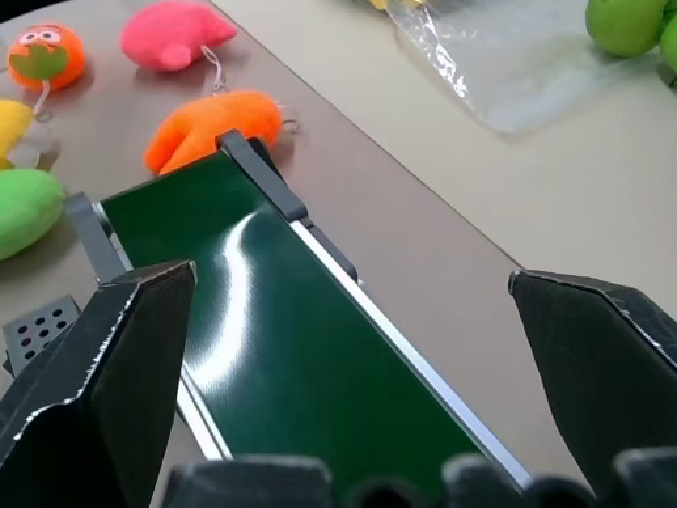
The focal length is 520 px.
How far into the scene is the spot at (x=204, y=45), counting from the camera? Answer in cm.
46.8cm
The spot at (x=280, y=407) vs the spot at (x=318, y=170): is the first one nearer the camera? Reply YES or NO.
YES
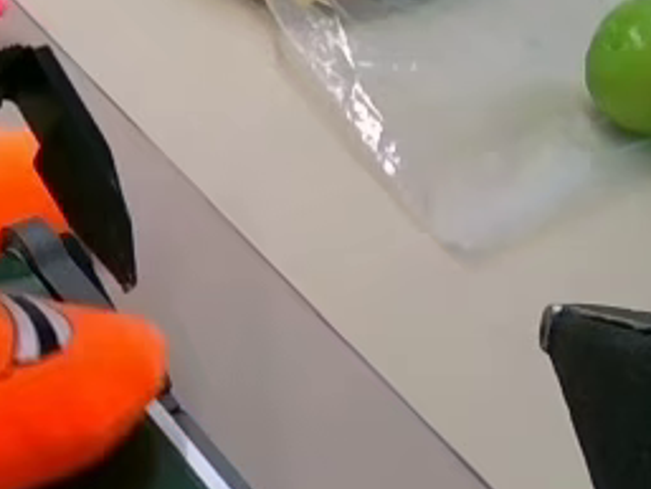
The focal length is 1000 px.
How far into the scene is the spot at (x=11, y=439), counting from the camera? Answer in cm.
25.6cm
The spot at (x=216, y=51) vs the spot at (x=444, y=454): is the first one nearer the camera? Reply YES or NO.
NO
